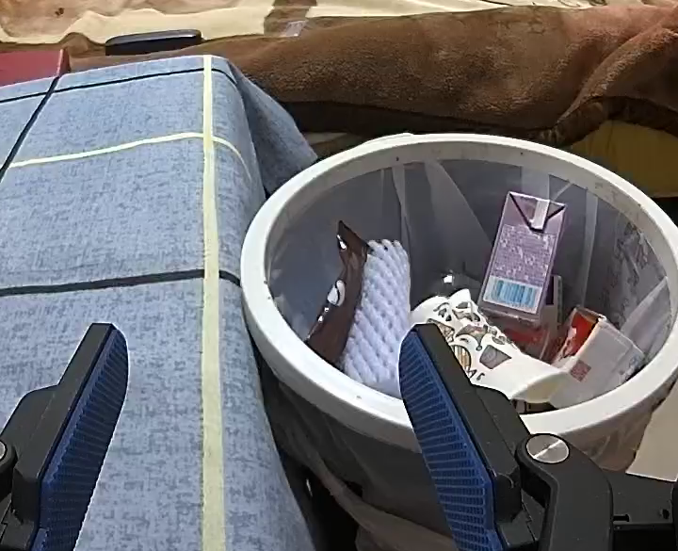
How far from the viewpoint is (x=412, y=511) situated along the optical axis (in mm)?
255

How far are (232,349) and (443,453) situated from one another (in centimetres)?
16.2

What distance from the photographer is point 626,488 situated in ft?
0.255

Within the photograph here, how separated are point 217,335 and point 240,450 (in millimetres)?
60

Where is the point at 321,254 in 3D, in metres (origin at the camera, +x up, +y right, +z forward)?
(0.012, -0.010, 0.349)

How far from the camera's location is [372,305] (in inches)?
11.51

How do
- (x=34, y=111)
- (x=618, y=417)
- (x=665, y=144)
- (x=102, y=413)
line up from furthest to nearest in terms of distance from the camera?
(x=665, y=144) > (x=34, y=111) > (x=618, y=417) > (x=102, y=413)

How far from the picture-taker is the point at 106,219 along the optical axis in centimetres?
31.8

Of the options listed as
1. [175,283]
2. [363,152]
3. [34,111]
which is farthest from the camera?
[34,111]

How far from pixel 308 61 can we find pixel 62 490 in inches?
26.34

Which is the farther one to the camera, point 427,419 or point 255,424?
point 255,424

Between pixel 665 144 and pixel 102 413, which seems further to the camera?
pixel 665 144

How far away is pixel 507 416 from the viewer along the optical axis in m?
0.091

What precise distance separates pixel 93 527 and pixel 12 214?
0.234 m

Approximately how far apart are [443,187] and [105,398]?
1.051 ft

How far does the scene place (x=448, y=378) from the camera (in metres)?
0.100

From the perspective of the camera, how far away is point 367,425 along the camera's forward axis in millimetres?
212

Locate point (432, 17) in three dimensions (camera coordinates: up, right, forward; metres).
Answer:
(0.342, 0.135, 0.726)

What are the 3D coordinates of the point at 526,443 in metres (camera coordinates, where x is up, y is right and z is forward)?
(-0.026, 0.029, 0.083)

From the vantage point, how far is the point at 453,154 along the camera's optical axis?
0.377m

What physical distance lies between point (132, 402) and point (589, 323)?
23.1 cm

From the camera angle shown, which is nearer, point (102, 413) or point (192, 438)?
point (102, 413)

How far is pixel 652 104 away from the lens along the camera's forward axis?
71.9 cm
